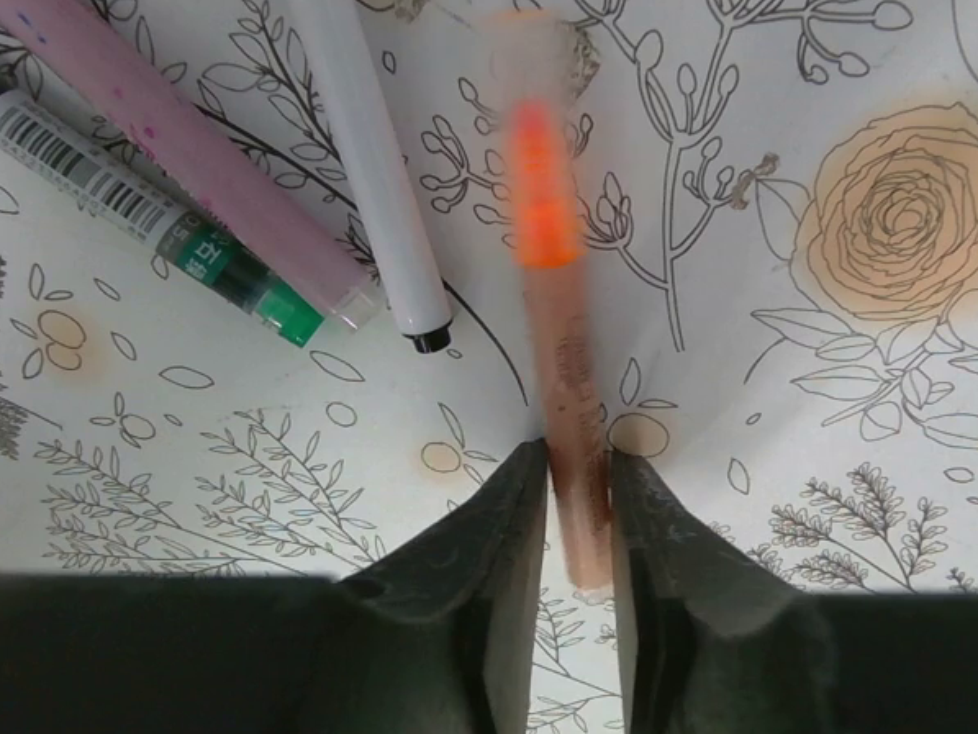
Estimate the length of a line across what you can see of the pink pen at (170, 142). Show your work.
Real size ~ 1.0 cm
Edges: (154, 160), (199, 111)
Size in pixels = sqrt((199 - 154)**2 + (160 - 111)**2) = 67 px
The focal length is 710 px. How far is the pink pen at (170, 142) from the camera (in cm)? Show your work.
Depth = focal length * real size / size in pixels = 710 * 1.0 / 67 = 10.6 cm
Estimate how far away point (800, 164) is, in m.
0.119
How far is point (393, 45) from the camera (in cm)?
11.1
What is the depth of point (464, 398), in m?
0.144
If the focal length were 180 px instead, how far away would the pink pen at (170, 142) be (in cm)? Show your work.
Depth = focal length * real size / size in pixels = 180 * 1.0 / 67 = 2.7 cm
